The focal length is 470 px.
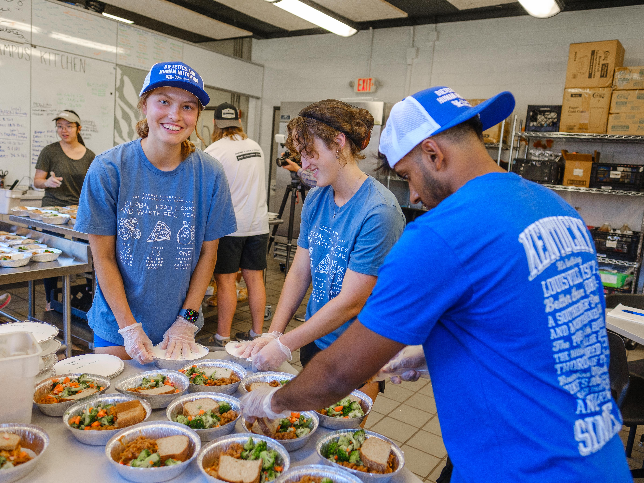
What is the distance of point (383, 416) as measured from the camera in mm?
2830

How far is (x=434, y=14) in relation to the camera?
5.88 metres

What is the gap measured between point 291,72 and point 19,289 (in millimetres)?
4762

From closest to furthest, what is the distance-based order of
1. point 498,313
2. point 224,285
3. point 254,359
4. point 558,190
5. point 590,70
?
point 498,313 < point 254,359 < point 224,285 < point 590,70 < point 558,190

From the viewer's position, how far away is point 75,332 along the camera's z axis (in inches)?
129

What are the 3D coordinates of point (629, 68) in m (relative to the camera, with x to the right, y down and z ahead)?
(2.79, -1.57, 4.36)

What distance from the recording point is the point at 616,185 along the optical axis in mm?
4601

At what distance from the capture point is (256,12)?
5959 millimetres

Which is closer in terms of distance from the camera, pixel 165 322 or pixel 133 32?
pixel 165 322

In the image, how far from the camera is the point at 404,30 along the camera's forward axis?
6.24 meters

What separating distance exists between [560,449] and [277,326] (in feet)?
3.68

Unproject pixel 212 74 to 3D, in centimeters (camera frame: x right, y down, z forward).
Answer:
(-156, -237, 666)

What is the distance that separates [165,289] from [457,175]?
117 centimetres

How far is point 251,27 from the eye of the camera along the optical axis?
702cm

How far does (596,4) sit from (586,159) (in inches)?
66.9

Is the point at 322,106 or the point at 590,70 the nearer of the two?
the point at 322,106

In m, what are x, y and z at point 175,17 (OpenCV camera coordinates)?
(-1.94, -2.95, 6.15)

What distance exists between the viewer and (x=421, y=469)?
7.68 ft

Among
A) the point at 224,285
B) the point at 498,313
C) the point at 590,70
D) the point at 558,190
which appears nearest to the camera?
the point at 498,313

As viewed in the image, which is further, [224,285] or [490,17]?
[490,17]

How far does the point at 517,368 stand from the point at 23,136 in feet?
17.7

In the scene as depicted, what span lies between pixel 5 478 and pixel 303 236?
1.16 metres

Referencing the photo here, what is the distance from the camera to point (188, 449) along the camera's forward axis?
108 centimetres
